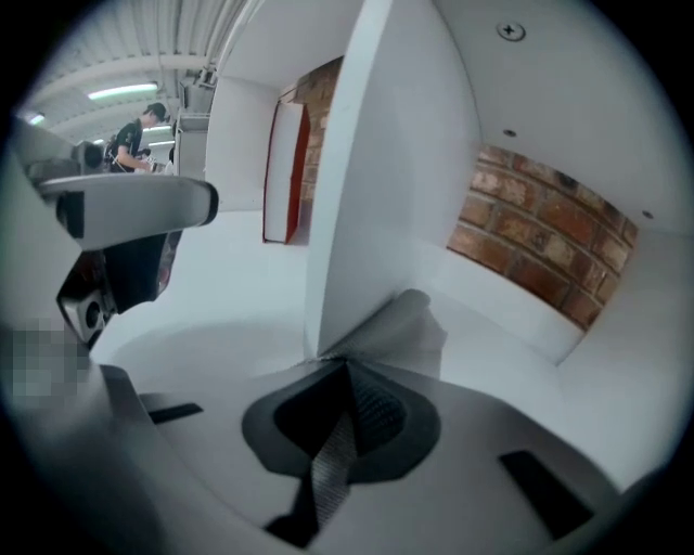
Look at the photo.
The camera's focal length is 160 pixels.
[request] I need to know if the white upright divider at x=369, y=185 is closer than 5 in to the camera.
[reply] yes
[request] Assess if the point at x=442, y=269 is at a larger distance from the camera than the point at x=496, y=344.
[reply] yes
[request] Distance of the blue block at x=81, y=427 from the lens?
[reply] I can't answer that: there isn't a blue block in the photo.
